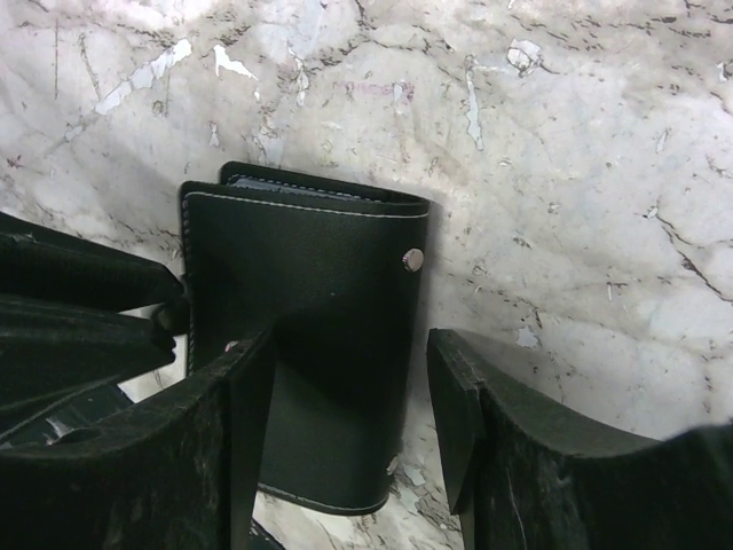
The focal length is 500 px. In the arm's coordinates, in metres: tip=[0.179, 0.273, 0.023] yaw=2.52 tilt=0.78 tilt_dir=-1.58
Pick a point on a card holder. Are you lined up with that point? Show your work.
Card holder: at (306, 243)
Going straight down, the gripper lands at: (353, 339)
Gap right in the picture ≈ -0.010 m
Gap up in the picture ≈ 0.030 m
Picture right, in the arm's axes = (cos(yaw), sin(yaw)) = (cos(2.52), sin(2.52)) = (-0.813, 0.582)
Picture up, in the arm's axes = (-sin(yaw), cos(yaw)) = (-0.582, -0.813)
Move = gap right × picture right + gap up × picture up = -0.010 × (-0.813, 0.582) + 0.030 × (-0.582, -0.813) = (-0.009, -0.030) m
New position = tip + move = (0.179, 0.273) + (-0.009, -0.030) = (0.170, 0.243) m
Length of the move = √((-0.009)² + (-0.030)²) = 0.031 m
Lined up (within 0.02 m)? 0.031 ≥ 0.02, so no
